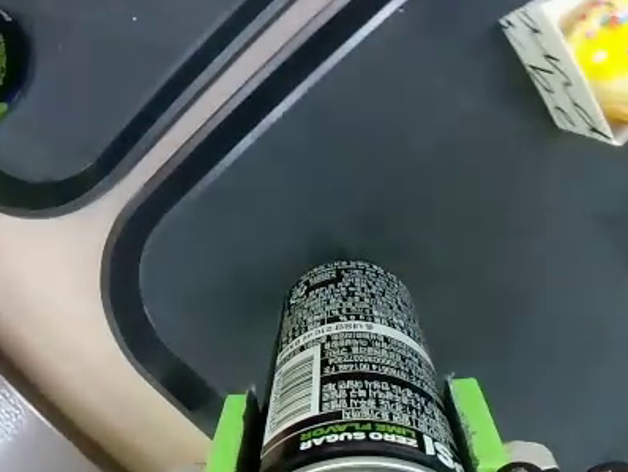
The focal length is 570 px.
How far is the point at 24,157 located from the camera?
0.767 feet

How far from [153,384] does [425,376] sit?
0.161 metres

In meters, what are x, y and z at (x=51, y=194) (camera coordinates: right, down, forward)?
(-0.117, -0.019, 0.235)

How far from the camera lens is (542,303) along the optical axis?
243 millimetres

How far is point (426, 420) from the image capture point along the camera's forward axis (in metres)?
0.111

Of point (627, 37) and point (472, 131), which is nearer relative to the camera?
point (627, 37)

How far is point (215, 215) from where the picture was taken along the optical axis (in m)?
0.238

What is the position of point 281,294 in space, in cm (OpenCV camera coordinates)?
(-1.4, 2.5, 24.7)

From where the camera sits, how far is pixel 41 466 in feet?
0.922

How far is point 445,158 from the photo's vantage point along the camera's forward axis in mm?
227

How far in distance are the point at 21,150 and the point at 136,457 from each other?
0.166m

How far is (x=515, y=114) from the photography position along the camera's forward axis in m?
0.221

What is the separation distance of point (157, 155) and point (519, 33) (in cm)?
15.3

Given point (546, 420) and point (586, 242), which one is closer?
point (586, 242)

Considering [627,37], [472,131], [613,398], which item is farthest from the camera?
[613,398]

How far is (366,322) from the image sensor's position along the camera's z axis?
0.149m

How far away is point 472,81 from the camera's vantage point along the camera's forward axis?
218 mm

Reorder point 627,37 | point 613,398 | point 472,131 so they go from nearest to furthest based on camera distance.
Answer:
1. point 627,37
2. point 472,131
3. point 613,398

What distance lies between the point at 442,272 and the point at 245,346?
0.310 feet

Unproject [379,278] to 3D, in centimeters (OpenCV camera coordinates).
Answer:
(2.2, 1.4, 18.8)

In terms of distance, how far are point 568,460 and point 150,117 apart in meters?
0.268

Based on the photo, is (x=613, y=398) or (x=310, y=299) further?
(x=613, y=398)

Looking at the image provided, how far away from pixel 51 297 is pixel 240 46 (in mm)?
147
